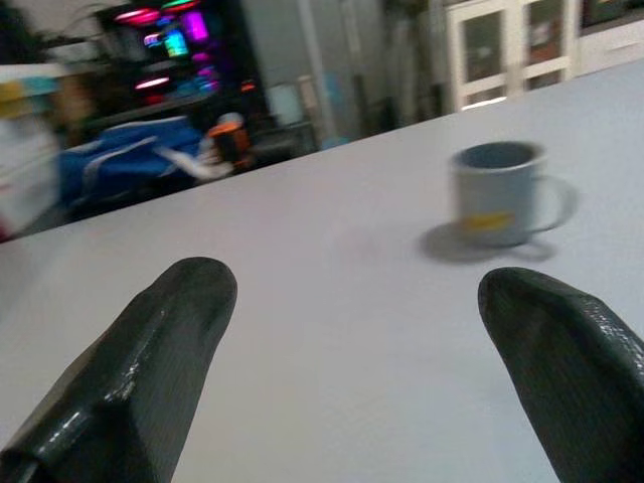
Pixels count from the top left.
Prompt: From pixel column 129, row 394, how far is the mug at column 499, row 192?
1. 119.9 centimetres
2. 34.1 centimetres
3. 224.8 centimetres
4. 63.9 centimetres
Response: 2

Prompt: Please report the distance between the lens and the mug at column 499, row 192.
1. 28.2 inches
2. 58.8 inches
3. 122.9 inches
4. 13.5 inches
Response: 4

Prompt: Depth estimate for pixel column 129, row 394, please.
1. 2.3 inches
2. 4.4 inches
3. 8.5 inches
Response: 1

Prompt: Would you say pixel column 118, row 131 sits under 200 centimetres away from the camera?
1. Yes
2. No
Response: 1

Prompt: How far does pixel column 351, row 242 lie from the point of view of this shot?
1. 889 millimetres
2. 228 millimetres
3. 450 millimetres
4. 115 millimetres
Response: 3

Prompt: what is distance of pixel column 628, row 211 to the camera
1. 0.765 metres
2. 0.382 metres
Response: 2

